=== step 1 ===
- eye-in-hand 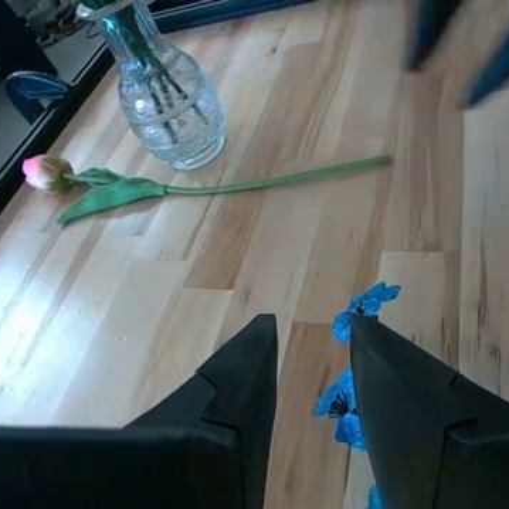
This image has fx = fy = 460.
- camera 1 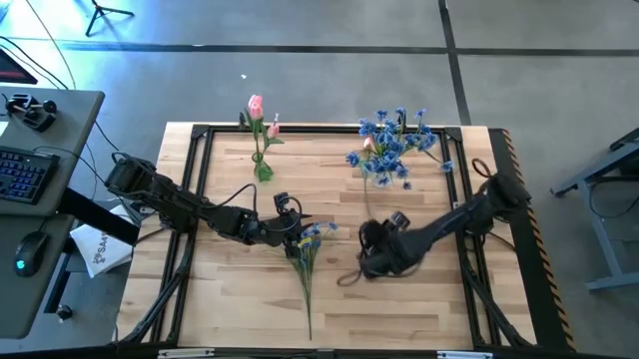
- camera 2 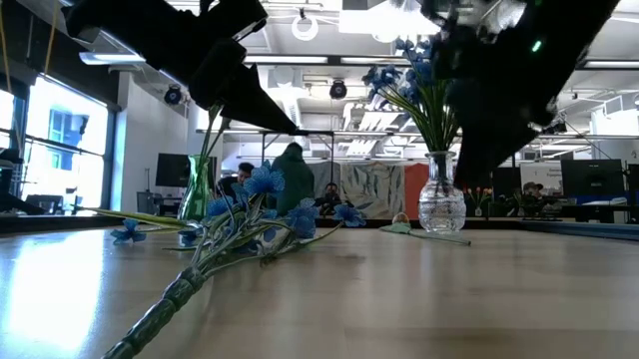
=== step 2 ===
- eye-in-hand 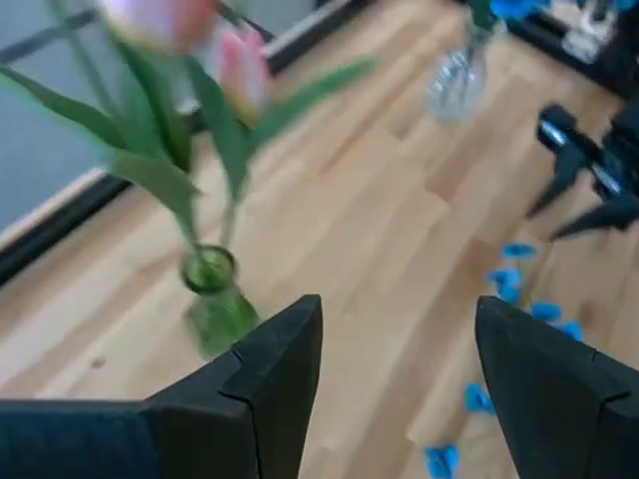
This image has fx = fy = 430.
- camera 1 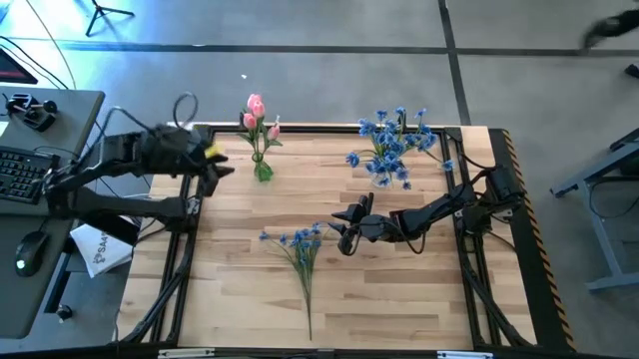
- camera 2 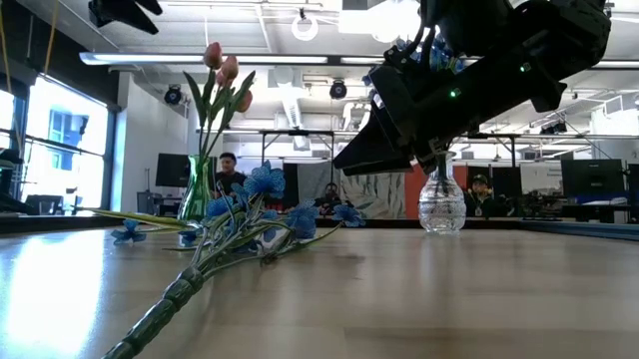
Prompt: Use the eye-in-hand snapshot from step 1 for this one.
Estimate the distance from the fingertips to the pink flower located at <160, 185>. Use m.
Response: 0.291m

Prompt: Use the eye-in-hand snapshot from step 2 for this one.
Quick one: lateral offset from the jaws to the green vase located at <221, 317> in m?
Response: 0.122m to the left

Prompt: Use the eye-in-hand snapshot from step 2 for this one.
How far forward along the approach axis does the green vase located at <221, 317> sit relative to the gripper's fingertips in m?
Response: 0.198m

